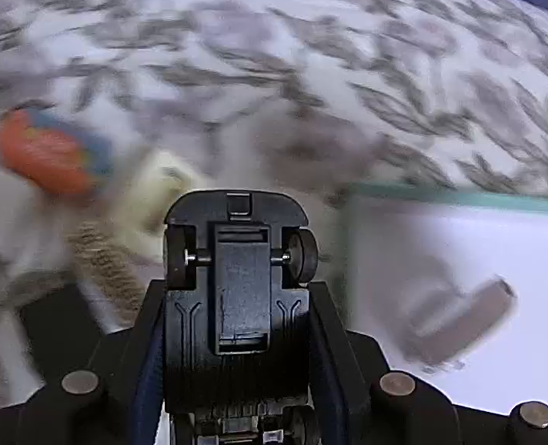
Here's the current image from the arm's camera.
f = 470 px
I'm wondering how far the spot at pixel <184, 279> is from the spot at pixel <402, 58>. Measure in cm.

~29.6cm

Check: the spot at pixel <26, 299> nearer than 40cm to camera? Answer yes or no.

Yes

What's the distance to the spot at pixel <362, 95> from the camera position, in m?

Looks like 0.316m.

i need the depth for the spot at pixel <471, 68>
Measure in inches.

It's about 13.8in away.

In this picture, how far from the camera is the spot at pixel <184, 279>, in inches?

Approximately 4.1in.

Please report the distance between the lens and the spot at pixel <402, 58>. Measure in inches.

13.3in from the camera.

